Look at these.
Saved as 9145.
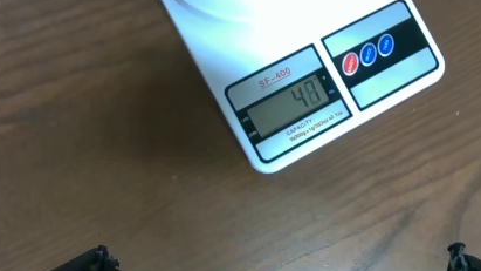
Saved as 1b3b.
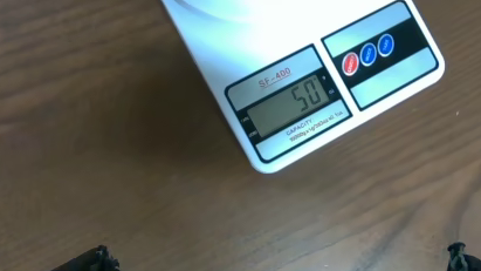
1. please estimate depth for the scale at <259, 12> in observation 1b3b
Estimated at 24.5 cm.
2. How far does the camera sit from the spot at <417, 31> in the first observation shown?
Approximately 25.1 cm.
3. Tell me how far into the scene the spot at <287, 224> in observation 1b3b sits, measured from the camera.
That's 24.8 cm.
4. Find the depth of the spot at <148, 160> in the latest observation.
Somewhere near 26.1 cm.
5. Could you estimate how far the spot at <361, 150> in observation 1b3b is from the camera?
Roughly 25.6 cm.
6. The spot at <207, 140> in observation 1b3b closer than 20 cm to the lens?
No
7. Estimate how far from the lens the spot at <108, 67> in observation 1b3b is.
Depth: 27.6 cm.
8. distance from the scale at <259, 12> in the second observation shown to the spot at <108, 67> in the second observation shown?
Just about 11.2 cm.
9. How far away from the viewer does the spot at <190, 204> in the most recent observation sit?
Maybe 25.4 cm.
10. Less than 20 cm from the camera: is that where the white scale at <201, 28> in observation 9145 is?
No
